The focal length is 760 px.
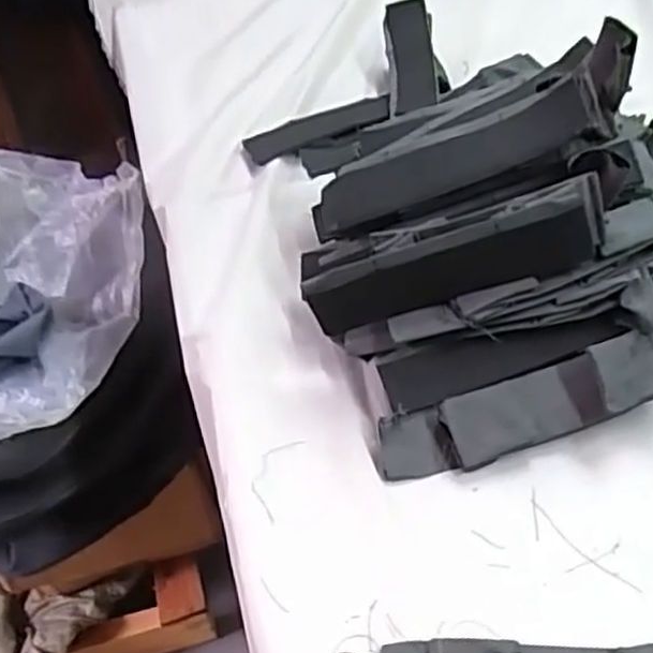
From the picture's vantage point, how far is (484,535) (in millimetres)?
449

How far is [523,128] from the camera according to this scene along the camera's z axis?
51.3 cm

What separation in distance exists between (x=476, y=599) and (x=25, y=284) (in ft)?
2.565

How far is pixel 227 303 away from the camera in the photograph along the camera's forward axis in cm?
61.6

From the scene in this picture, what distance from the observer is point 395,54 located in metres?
0.802

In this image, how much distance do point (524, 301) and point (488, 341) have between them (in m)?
0.035

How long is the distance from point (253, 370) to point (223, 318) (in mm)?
61

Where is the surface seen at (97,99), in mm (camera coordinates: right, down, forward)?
(-440, -428, 1632)

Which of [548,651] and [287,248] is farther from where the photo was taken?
[287,248]

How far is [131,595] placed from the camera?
113.8 cm

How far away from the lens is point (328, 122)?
30.37 inches

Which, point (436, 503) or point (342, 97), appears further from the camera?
point (342, 97)

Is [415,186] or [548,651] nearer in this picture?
[548,651]

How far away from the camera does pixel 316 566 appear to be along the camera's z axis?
17.55 inches

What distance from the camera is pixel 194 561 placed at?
114.8 cm

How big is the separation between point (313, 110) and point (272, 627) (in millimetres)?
543

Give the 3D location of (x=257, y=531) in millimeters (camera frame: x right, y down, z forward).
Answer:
(-43, 129, 466)

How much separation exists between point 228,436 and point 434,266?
0.586 ft

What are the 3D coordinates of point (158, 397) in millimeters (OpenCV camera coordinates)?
(-185, 83, 864)

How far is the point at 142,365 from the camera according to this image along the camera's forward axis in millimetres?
881

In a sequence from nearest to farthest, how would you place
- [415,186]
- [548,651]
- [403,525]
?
[548,651] → [403,525] → [415,186]

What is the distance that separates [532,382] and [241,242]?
287 millimetres

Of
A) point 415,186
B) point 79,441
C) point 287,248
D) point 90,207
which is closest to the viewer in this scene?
point 415,186
